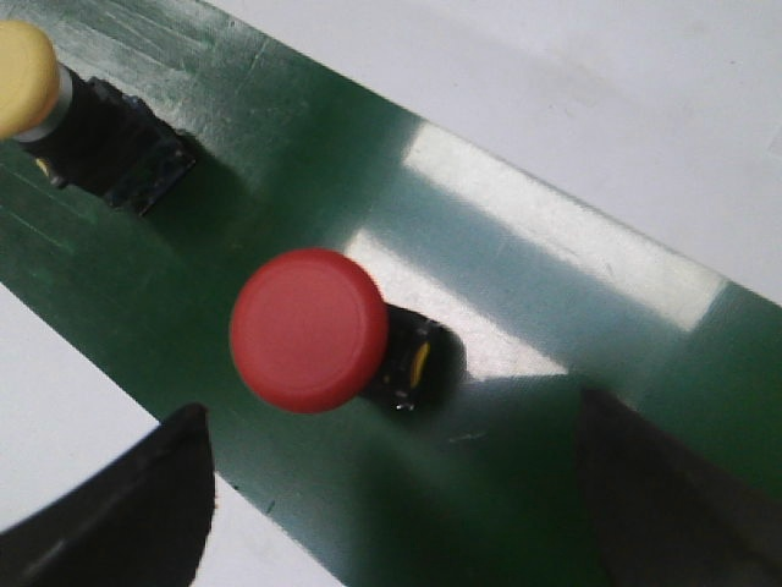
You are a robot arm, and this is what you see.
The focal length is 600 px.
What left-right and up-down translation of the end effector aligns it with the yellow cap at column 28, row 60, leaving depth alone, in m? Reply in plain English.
Lining the jaws up with the yellow cap at column 28, row 60 requires a translation of 0.102 meters left and 0.069 meters up.
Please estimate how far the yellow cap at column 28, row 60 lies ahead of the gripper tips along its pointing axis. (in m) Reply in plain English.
Projected onto the approach axis, the distance from the fingertips to the yellow cap at column 28, row 60 comes to 0.079 meters.
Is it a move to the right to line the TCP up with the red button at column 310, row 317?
no
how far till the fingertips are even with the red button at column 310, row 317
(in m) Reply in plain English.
The approach depth from the fingertips to the red button at column 310, row 317 is about 0.021 meters.
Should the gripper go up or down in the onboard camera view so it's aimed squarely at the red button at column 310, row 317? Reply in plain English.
For the jaws to point directly at the red button at column 310, row 317, the camera frame direction is up.
